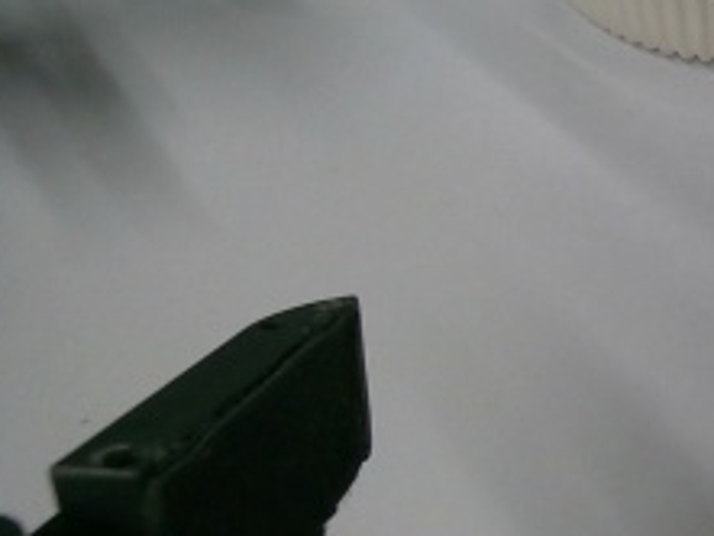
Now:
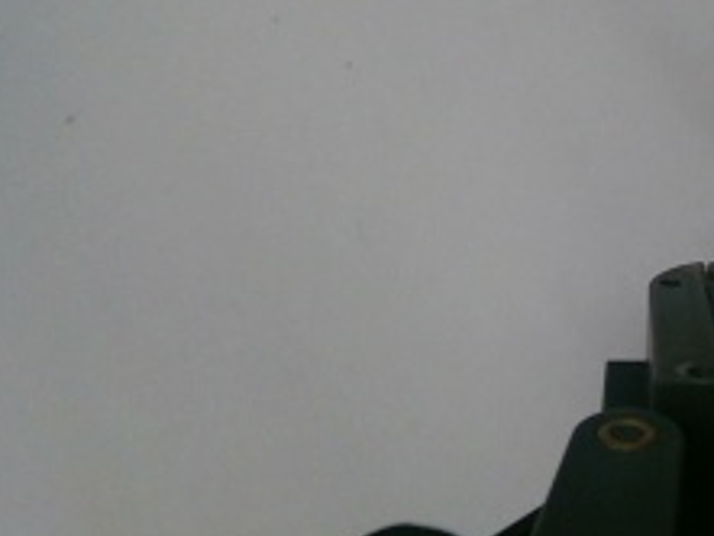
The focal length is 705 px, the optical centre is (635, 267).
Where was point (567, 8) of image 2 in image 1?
[480, 294]
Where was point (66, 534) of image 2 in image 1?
out of view
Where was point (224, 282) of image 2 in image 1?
out of view
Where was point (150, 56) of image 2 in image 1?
[155, 358]
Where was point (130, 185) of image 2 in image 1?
hidden
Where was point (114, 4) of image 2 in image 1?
[130, 321]
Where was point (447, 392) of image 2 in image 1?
out of view
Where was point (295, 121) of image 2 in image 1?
hidden
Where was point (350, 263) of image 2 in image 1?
hidden
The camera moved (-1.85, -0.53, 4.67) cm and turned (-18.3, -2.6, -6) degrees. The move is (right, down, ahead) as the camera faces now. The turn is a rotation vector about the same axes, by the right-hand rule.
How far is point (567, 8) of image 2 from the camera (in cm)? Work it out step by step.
Match in image 1: (480, 294)
Lens distortion: small
Without the rotation = (480, 294) rotated by (18.3, 2.6, 6) degrees = (518, 49)
Parallax in x = 518 − 567 = -49 px
Pixels from centre = 518 − 635 = -117 px
Depth = (focal length × move right − pixels from centre × move ahead) ÷ parallax = (705 × (-1.85) − (-117) × 4.67) ÷ (-49) = (-1304.25 − (-546.39)) ÷ (-49) = -757.86 ÷ (-49) = 15.5 cm
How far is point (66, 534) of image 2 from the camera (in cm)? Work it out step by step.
Match in image 1: out of view, so can't triangulate
Estimated depth ≈ 13.5 cm
